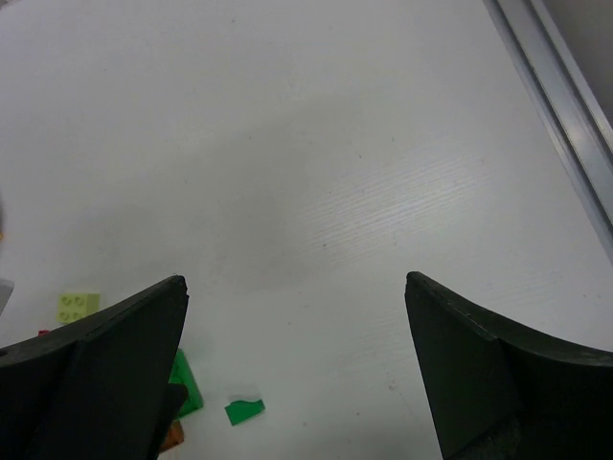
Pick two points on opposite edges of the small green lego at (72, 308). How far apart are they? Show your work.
True size ≈ 4.1 cm
Edges: (57, 308), (98, 308)
Size in the image = 98 − 57 = 41 px
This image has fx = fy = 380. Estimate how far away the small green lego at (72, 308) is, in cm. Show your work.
Depth = focal length × true size / size in the image = 380 × 4.1 / 41 = 38.0 cm
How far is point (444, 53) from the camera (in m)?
0.395
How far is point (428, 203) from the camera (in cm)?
37.1
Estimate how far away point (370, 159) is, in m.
0.389
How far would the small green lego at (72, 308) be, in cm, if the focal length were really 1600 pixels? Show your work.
Depth = focal length × true size / size in the image = 1600 × 4.1 / 41 = 160.0 cm
